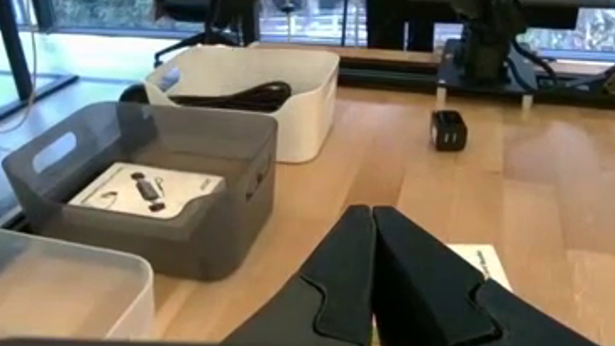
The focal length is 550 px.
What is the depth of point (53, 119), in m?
2.90
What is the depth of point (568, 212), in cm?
48.3
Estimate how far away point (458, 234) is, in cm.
46.0
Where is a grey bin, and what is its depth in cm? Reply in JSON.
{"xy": [195, 139], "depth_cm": 53.8}
